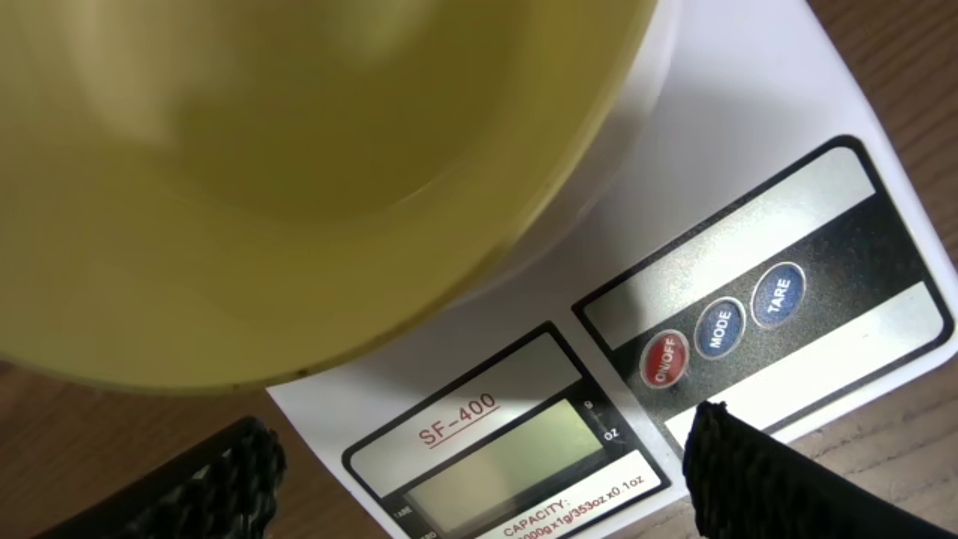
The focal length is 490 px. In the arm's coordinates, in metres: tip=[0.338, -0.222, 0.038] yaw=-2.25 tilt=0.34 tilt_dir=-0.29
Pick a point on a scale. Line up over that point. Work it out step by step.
Scale: pixel (746, 286)
Spot straight below the gripper: (491, 394)
Offset right in the image ~ 0.056 m
Offset up in the image ~ 0.029 m
Image right, in the arm's axes = (cos(yaw), sin(yaw)) = (cos(-2.25), sin(-2.25)) = (-0.628, -0.778)
Image up, in the arm's axes = (-sin(yaw), cos(yaw)) = (0.778, -0.628)
Move = offset right * image right + offset up * image up = 0.056 * (-0.628, -0.778) + 0.029 * (0.778, -0.628) = (-0.013, -0.062) m
New position = tip + move = (0.338, -0.222) + (-0.013, -0.062) = (0.325, -0.284) m
Length of the move = sqrt((-0.013)**2 + (-0.062)**2) = 0.063 m
Lined up before moving (within 0.02 m)? 0.063 >= 0.02, so no
